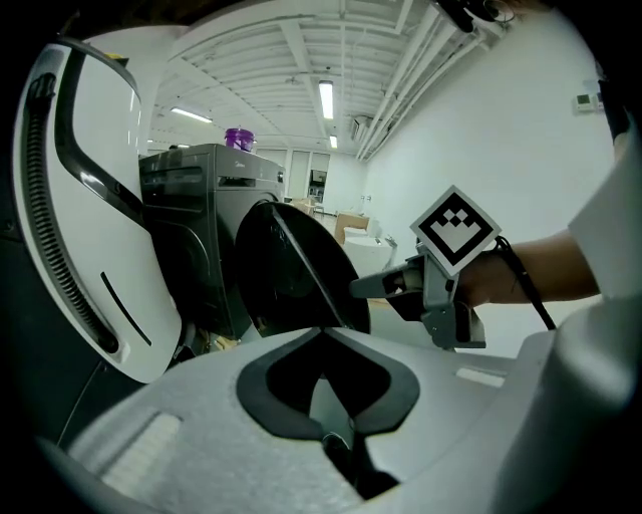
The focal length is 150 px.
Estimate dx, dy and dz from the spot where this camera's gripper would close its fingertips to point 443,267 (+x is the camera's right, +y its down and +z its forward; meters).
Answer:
(0.104, -0.043, 0.006)

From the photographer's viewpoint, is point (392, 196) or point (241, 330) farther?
point (392, 196)

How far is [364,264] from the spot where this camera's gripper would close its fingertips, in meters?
1.955

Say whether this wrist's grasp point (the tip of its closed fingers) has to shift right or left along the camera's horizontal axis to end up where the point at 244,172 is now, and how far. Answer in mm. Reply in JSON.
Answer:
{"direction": "left", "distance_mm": 271}

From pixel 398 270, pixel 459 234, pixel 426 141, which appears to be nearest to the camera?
pixel 459 234

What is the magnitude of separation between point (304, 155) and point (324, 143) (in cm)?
108.6

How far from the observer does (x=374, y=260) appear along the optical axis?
6.296 feet

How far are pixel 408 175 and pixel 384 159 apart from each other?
158.0cm

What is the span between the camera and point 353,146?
4.148m

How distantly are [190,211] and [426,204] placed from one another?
1.822m

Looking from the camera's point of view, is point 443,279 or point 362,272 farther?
point 362,272

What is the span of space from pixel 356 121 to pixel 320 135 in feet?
5.487

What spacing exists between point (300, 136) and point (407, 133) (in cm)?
355.6

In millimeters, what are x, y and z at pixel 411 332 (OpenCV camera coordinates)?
(621, 518, 877)

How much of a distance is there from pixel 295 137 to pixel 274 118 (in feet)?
3.980

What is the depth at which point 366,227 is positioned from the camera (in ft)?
9.516

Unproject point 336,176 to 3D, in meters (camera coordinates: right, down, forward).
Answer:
(0.600, -2.969, 5.196)

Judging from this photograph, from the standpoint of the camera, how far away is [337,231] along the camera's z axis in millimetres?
3086

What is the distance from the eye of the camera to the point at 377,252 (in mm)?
1869

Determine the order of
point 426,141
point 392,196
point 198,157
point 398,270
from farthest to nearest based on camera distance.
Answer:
point 392,196 → point 426,141 → point 198,157 → point 398,270

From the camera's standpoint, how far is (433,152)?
119.9 centimetres

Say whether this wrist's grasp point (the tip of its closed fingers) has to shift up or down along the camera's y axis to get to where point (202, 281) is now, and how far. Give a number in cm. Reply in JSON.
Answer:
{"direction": "down", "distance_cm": 4.5}

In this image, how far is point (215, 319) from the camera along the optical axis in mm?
595

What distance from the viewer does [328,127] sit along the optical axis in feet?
10.687

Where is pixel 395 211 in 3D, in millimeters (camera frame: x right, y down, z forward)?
(1125, -677, 2079)

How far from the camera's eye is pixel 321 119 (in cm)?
264.0

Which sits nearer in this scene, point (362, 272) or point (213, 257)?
point (213, 257)
